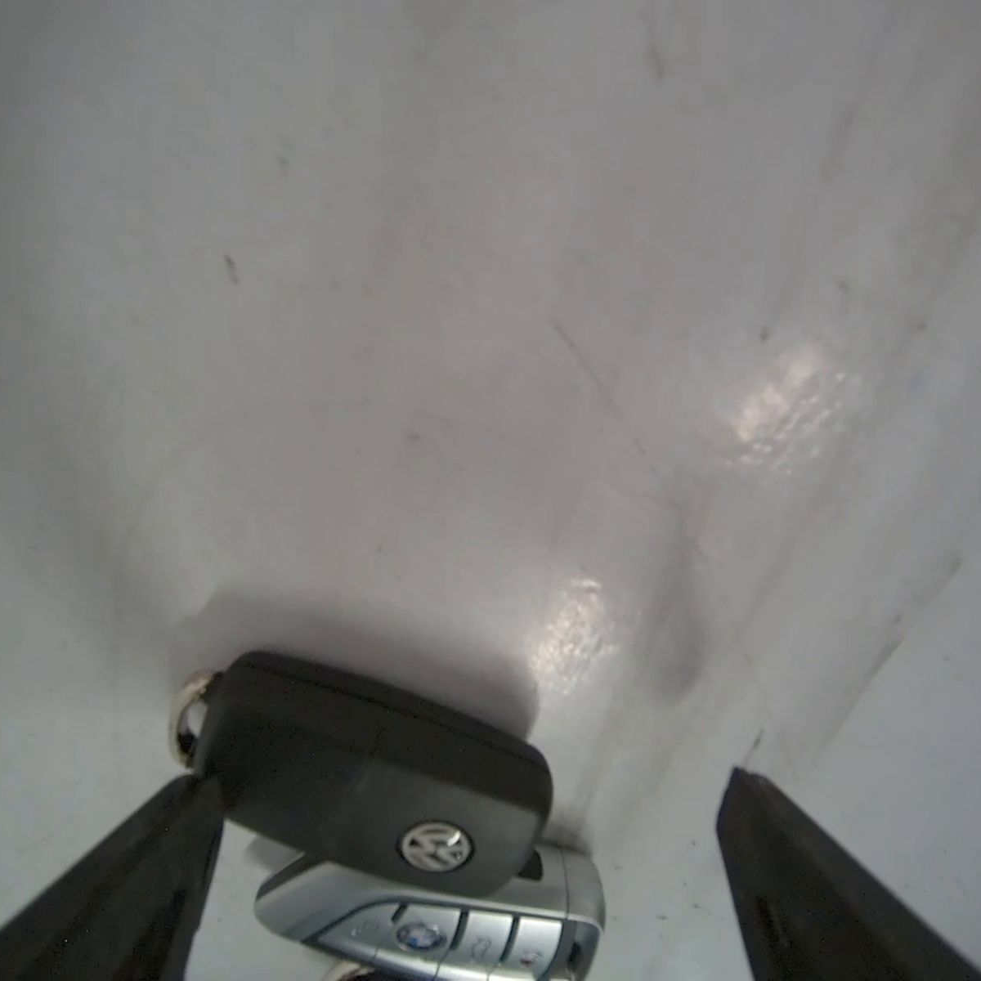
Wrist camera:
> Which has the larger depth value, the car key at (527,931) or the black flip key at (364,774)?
the car key
